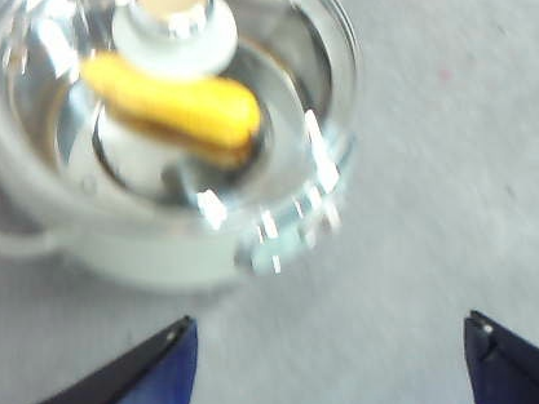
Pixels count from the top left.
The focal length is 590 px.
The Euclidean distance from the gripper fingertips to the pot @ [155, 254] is 10.1 in.
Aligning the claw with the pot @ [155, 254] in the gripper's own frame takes 4.3 in left and 3.1 in down.
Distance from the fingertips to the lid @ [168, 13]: 9.7 in.
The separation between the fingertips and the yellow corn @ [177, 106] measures 13.0 in.
